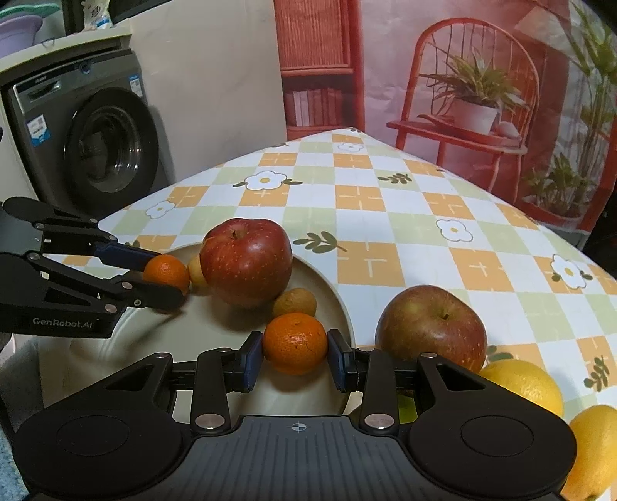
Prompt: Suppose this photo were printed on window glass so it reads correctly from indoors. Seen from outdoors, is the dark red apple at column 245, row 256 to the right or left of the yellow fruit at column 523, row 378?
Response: right

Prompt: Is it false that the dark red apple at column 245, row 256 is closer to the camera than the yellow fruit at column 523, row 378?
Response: yes

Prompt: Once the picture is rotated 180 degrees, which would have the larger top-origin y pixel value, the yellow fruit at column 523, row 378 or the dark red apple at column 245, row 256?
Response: the dark red apple

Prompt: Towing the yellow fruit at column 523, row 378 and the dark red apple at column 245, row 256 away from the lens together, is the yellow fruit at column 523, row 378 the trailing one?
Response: yes

